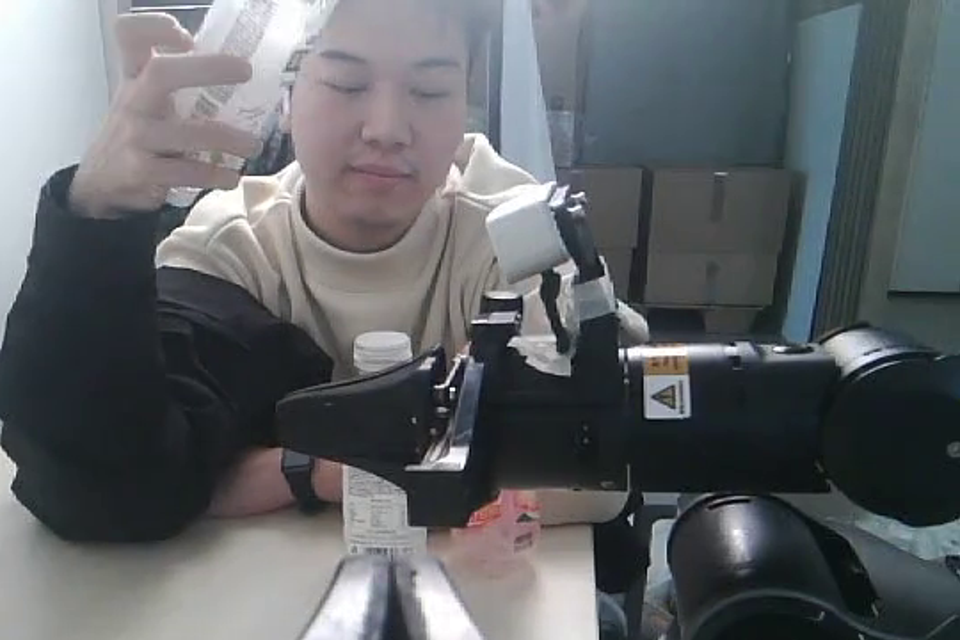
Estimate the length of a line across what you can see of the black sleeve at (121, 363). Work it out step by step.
Actual span ≈ 23.7 cm
Opposite edges: (17, 495), (194, 272)
Apparent span = √((194 - 17)² + (495 - 272)²) = 285 px
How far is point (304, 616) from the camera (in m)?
0.599
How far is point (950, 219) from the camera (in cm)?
289.7
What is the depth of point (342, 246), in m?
0.790
